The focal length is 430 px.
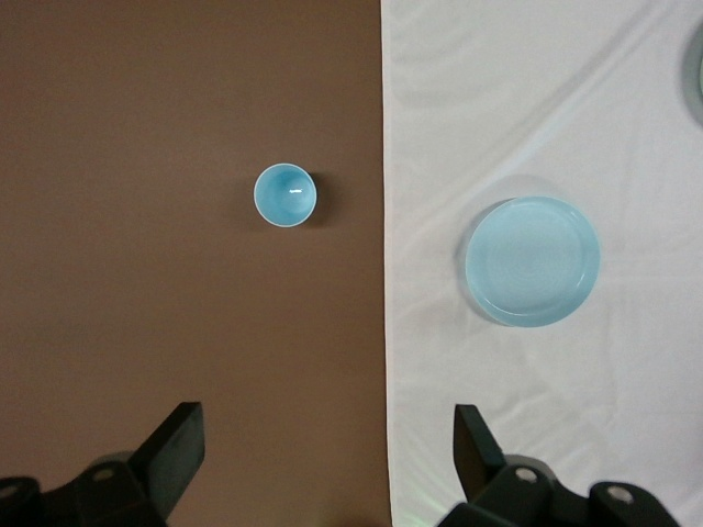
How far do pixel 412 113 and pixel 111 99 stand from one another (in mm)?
416

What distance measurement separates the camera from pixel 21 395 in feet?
2.160

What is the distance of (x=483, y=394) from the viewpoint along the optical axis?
631 millimetres

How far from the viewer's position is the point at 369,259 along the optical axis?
0.606 meters

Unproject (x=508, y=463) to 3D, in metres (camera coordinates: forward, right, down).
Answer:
(0.114, 0.041, 0.053)

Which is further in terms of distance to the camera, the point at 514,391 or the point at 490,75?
the point at 514,391

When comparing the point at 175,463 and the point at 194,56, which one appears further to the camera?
the point at 194,56

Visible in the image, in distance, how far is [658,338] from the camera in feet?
1.997

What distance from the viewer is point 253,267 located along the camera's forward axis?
0.614m

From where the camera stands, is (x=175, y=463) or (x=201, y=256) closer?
(x=175, y=463)

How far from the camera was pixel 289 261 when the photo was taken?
24.06 inches

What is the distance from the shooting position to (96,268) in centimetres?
62.3

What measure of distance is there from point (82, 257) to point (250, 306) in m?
0.258

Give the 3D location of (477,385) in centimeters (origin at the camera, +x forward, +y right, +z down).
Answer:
(63.0, 18.1, 17.5)

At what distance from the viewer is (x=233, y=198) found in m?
0.600

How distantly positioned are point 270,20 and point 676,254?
2.103 feet

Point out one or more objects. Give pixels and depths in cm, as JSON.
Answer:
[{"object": "blue plate", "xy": [533, 261], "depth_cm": 59.3}, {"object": "blue cup", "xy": [286, 194], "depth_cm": 58.9}]

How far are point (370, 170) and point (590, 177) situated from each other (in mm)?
300
